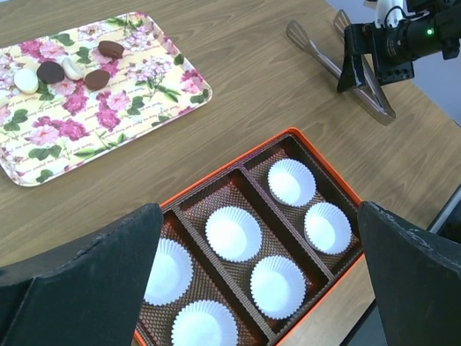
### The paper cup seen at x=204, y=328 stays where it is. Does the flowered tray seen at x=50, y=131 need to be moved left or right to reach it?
Right

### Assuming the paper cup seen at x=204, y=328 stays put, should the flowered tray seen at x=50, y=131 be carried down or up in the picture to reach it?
Down

